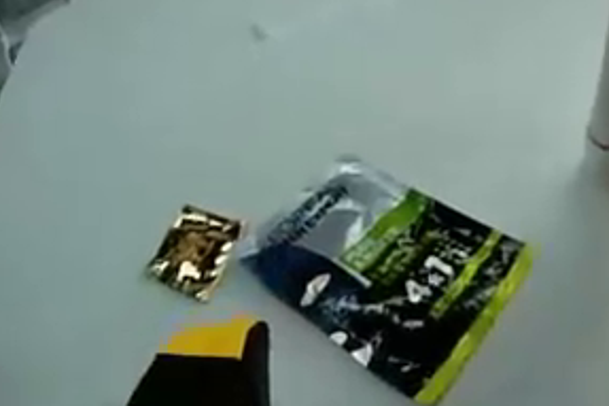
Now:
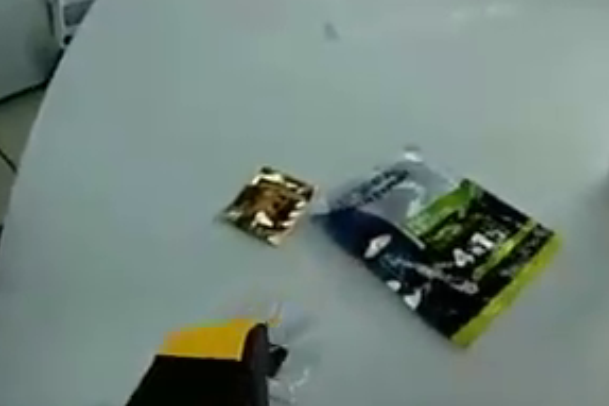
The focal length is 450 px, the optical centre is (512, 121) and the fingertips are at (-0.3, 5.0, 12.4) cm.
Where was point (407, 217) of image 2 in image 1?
[347, 248]
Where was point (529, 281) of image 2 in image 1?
[502, 308]
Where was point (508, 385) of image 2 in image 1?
out of view
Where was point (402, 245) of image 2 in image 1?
[344, 285]
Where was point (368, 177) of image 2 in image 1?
[299, 202]
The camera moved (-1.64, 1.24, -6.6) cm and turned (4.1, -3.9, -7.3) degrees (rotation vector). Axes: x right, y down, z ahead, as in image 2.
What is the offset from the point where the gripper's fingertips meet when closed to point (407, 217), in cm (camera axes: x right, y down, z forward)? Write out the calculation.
Match in image 1: (347, 248)
Lens distortion: too large to triangulate
Depth: about 32.6 cm
Right of the camera: about -7.9 cm
Down from the camera: about 7.2 cm
From the fingertips = (right, down, depth) - fingertips = (-7.9, 7.2, 32.6) - (-0.3, 5.0, 12.4) = (-7.6, 2.2, 20.2) cm
If I closed now, would that point be between the fingertips? no
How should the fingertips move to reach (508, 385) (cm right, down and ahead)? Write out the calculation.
Match in image 1: out of view, so can't triangulate
Depth: about 23.0 cm
Right of the camera: about -0.2 cm
Down from the camera: about 15.4 cm
From the fingertips = (right, down, depth) - fingertips = (-0.2, 15.4, 23.0) - (-0.3, 5.0, 12.4) = (0.1, 10.4, 10.6) cm
If I closed now, would that point be between the fingertips? no
